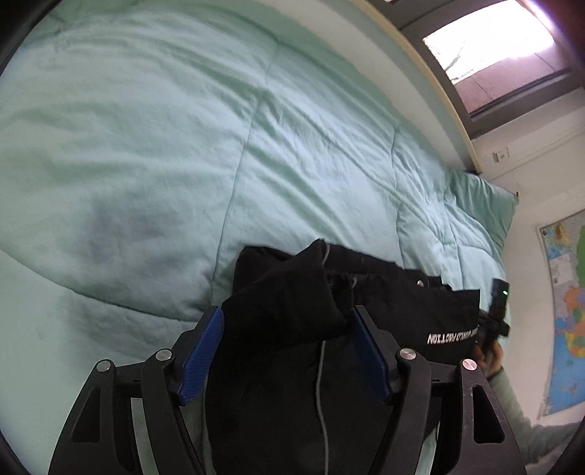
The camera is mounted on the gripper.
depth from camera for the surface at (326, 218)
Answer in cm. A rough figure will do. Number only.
28
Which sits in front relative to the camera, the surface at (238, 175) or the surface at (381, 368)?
surface at (381, 368)
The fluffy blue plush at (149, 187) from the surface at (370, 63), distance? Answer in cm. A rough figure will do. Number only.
Can't see any fluffy blue plush
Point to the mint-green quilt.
(182, 145)
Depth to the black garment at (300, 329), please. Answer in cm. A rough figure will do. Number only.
12
